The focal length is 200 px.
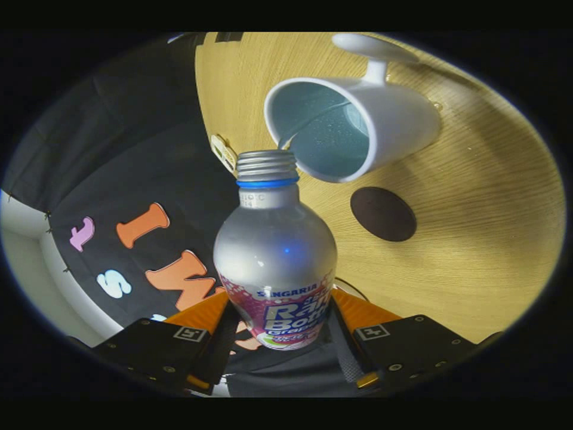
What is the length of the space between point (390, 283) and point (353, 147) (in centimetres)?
23.9

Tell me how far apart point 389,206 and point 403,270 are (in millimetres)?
105

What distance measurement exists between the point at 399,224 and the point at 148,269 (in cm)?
73.3

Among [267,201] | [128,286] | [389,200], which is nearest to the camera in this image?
[267,201]

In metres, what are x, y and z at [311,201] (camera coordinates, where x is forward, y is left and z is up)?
(0.280, -0.036, 0.022)

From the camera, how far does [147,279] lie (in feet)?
1.767

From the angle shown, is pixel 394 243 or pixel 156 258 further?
pixel 156 258

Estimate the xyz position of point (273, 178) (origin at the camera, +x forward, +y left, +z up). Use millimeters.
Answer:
(81, 6, 18)

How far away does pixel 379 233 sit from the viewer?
199 mm

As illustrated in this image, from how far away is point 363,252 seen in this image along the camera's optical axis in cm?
25.5

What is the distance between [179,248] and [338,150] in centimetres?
64.0

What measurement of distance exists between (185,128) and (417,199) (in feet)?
2.345

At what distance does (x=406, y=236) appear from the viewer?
0.545 feet

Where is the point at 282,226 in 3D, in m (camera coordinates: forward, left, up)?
(0.084, 0.002, -0.005)

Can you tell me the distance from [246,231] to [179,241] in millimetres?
614

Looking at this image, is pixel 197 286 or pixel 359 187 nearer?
pixel 359 187

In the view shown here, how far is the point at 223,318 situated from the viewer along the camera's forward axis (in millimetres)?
92

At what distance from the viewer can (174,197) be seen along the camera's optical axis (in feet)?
1.891

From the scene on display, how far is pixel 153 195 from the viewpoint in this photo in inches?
21.68

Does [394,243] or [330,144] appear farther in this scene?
[394,243]

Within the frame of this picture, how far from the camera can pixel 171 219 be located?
574mm

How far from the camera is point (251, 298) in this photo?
0.085 meters

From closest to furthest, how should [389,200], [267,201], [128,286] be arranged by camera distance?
[267,201] < [389,200] < [128,286]
